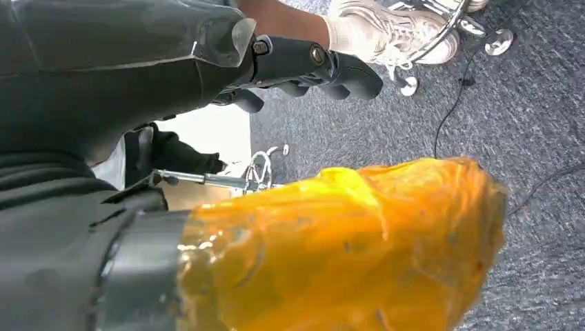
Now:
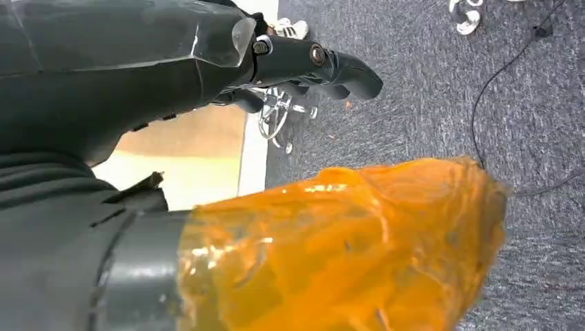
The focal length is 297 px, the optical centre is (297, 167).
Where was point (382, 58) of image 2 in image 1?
[347, 128]
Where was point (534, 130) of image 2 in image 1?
[490, 158]
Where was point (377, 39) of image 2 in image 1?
[338, 114]
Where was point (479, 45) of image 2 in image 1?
[423, 101]
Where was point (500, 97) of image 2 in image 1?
[453, 138]
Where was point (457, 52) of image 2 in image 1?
[407, 109]
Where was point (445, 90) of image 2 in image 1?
[406, 142]
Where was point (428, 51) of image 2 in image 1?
[383, 114]
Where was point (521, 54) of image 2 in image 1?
[458, 101]
